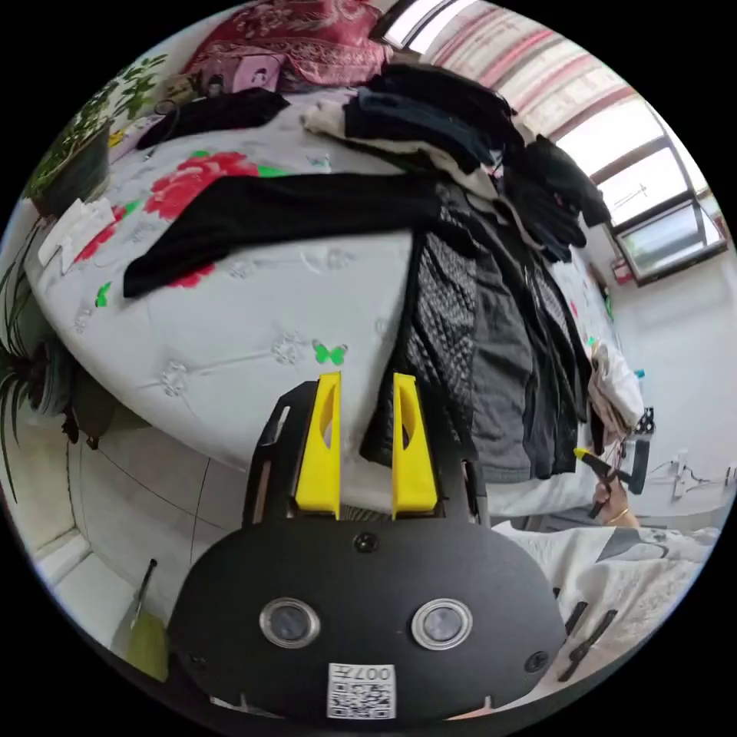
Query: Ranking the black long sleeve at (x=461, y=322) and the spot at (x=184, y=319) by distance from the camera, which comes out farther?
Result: the black long sleeve at (x=461, y=322)
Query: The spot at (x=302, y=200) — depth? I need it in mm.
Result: approx. 342 mm
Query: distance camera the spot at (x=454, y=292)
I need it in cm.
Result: approx. 39.5 cm
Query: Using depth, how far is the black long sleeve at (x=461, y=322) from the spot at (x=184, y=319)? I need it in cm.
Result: approx. 46.1 cm
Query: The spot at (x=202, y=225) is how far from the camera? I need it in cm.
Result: approx. 26.4 cm
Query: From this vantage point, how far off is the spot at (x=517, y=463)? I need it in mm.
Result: approx. 366 mm
